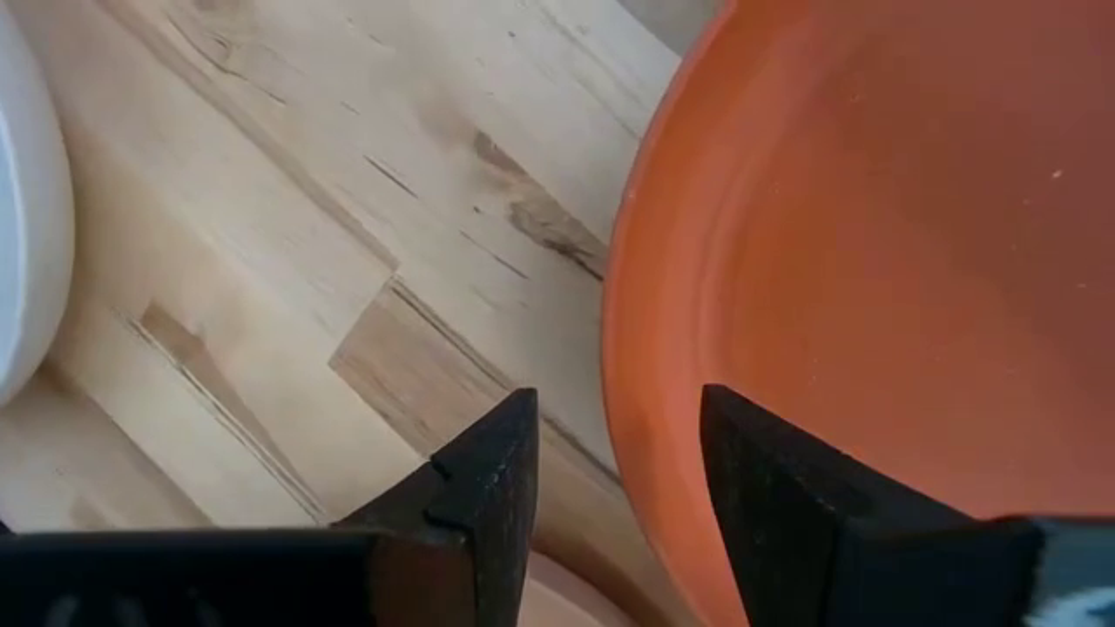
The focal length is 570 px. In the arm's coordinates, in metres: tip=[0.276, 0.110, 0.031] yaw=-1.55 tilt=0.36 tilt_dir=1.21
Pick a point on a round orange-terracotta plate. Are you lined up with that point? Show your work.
Round orange-terracotta plate: at (861, 272)
Where the gripper would land: (641, 382)
Offset right in the picture ≈ 0.044 m
Offset up in the picture ≈ 0.023 m
Picture right, in the arm's axes = (cos(yaw), sin(yaw)) = (cos(-1.55), sin(-1.55)) = (0.021, -1.000)
Picture up, in the arm's axes = (-sin(yaw), cos(yaw)) = (1.000, 0.021)
Move = offset right × picture right + offset up × picture up = 0.044 × (0.021, -1.000) + 0.023 × (1.000, 0.021) = (0.024, -0.044) m
Target = tip + move = (0.276, 0.110) + (0.024, -0.044) = (0.300, 0.066) m
Distance to move = √(0.024² + (-0.044)²) = 0.050 m
Lined up (within 0.02 m)? 0.050 ≥ 0.02, so no
